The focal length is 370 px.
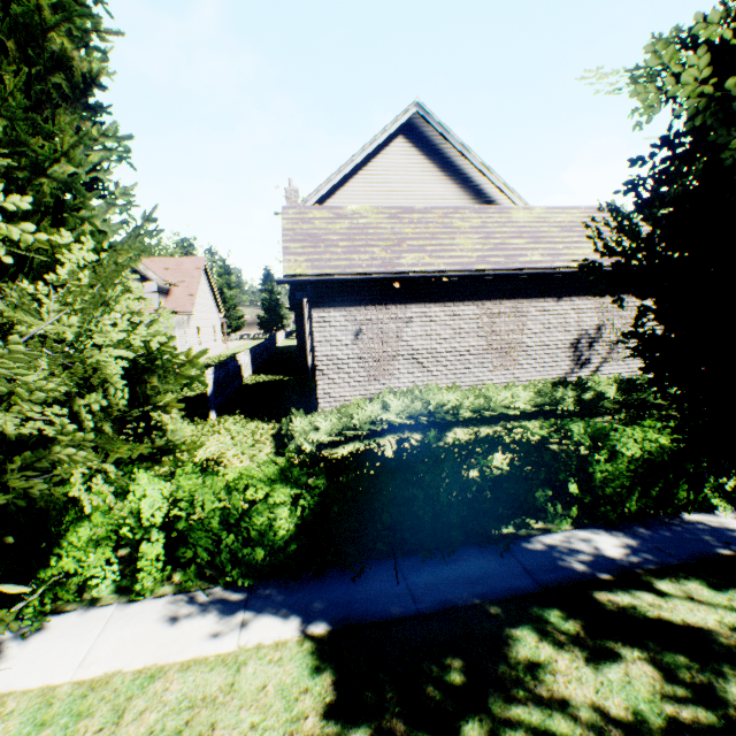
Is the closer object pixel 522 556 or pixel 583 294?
pixel 522 556

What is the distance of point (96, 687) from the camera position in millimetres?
3949

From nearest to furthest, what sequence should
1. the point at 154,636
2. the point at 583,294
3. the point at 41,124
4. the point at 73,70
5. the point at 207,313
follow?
the point at 154,636, the point at 41,124, the point at 73,70, the point at 583,294, the point at 207,313

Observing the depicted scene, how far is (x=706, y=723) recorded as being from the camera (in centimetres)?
331

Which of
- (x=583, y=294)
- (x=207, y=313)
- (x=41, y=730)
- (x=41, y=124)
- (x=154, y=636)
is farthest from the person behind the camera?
(x=207, y=313)

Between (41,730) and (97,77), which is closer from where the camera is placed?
(41,730)

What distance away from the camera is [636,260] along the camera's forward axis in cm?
344

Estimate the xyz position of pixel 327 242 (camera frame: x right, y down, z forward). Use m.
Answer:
(-1.06, -3.27, 9.56)

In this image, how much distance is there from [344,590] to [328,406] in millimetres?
4587

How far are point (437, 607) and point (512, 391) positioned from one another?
232 inches

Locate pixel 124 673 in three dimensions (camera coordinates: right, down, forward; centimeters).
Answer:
(-270, 339, 409)

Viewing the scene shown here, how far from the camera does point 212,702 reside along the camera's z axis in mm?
3729

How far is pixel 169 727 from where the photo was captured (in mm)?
3512

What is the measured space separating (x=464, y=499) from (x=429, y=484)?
1371 mm

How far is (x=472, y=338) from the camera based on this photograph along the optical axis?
9617mm

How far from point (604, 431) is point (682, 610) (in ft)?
8.33

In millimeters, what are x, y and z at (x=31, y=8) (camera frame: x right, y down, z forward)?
(-4556, -4868, 4984)

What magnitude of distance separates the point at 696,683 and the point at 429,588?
9.29 feet

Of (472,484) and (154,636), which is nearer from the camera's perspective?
(154,636)

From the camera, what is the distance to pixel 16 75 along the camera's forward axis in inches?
209

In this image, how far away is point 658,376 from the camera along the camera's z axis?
12.6 feet

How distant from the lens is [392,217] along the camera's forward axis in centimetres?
1086

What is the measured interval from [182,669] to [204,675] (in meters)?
0.29
